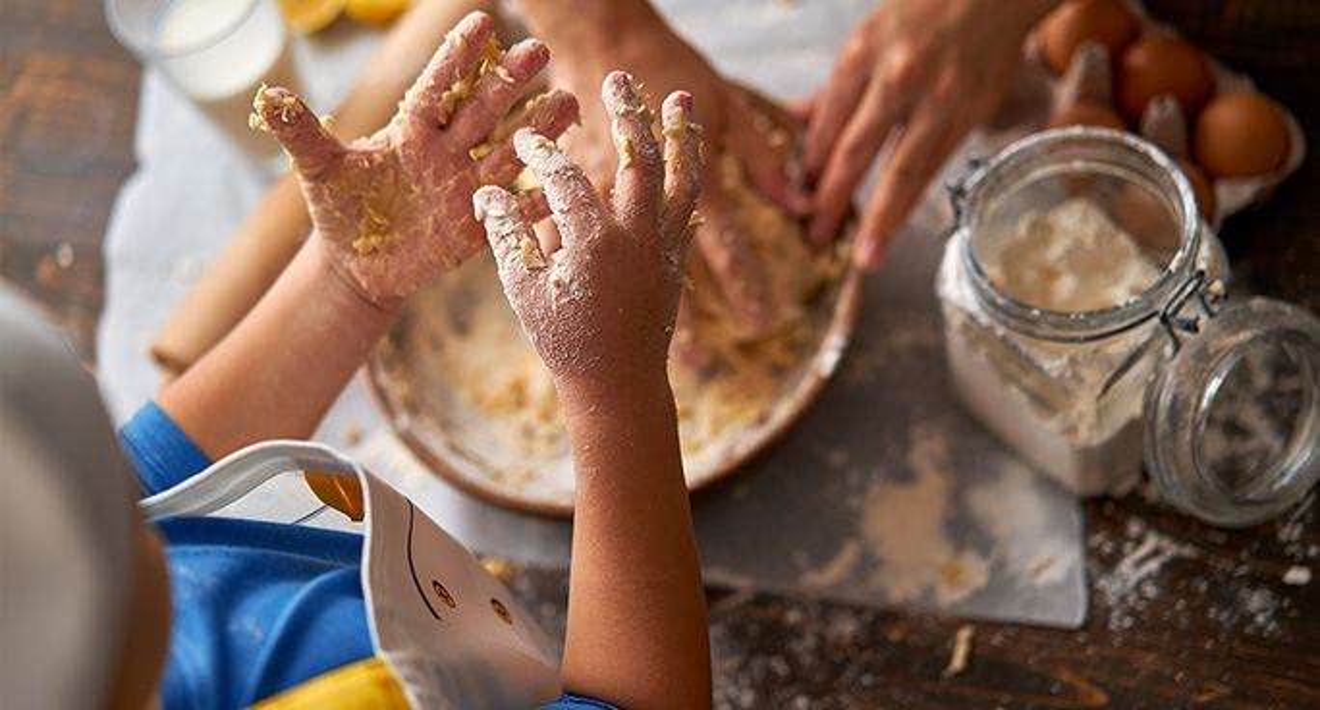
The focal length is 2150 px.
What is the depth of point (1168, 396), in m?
1.057
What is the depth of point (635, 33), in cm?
118.8
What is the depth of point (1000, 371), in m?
1.133
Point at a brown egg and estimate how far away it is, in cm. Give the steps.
Location: (1241, 136)
Edge pixels: (1193, 145), (1286, 126)
Size in the image = √((1286 - 1193)² + (145 - 126)²) = 95 px
Actual size ≈ 5.2 cm
Depth = focal length · actual size / size in the image = 2150 · 5.2 / 95 = 117.7 cm
